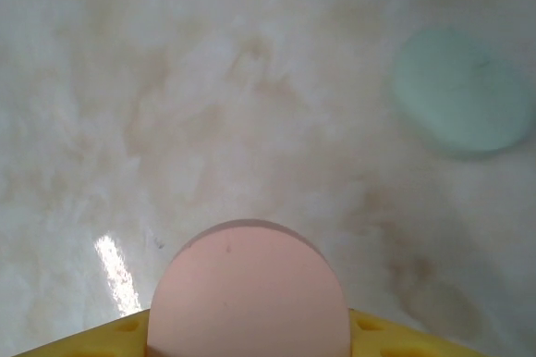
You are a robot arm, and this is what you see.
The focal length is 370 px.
Question: Along the viewing direction, how far away is the pink oval charging case at (x=248, y=306)? Tell me briefly.
Answer: In camera coordinates, the pink oval charging case at (x=248, y=306) has a depth of 2.7 in.

Question: Sanity check: how long is the green case at (x=459, y=92) really? Tell me briefly.
Answer: The estimate for the length of the green case at (x=459, y=92) is 2.3 in.

Question: To pick up the green case at (x=459, y=92), how wide is it across? Tell me briefly.
Answer: The green case at (x=459, y=92) measures 1.5 in across.

Question: Give me the range from the camera to the green case at (x=459, y=92). Tell me briefly.
Answer: The camera sees the green case at (x=459, y=92) at a depth of 5.6 in.

